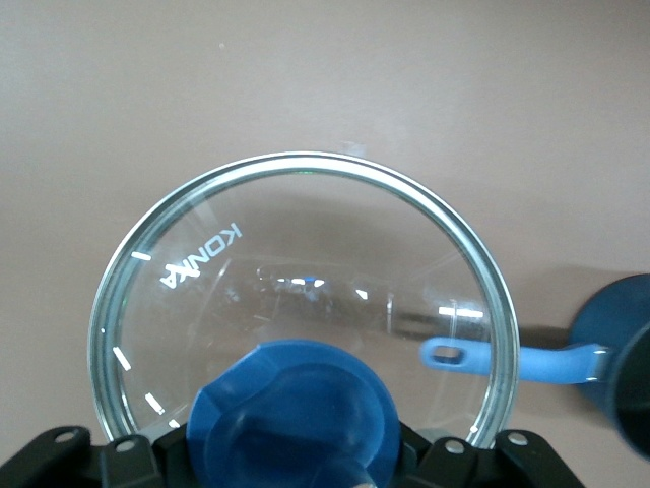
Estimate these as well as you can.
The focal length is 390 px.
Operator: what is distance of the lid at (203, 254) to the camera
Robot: 197 millimetres
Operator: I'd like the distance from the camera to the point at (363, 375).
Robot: 111 millimetres
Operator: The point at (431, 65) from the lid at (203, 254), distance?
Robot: 287 millimetres
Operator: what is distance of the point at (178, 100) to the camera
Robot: 376 millimetres
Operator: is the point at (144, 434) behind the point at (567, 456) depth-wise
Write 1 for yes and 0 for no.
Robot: 0
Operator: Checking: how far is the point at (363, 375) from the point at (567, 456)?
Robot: 472 millimetres
